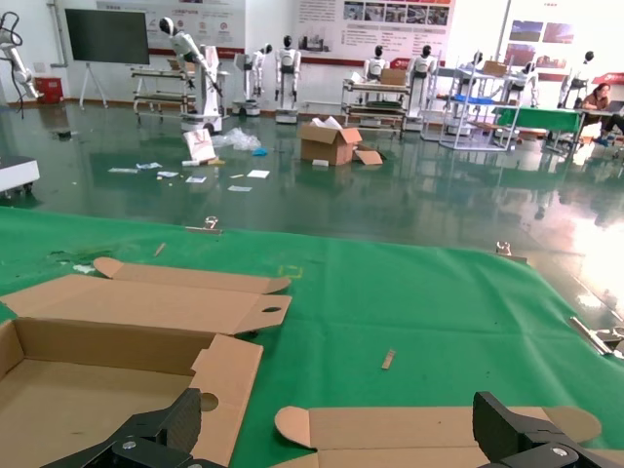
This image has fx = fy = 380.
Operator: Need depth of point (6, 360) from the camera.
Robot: Depth: 389 millimetres.
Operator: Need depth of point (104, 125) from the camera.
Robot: Depth: 5185 millimetres.
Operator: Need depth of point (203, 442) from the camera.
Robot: Depth: 273 millimetres.
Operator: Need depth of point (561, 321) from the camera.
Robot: Depth: 533 millimetres.
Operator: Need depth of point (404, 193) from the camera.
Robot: Depth: 3616 millimetres.
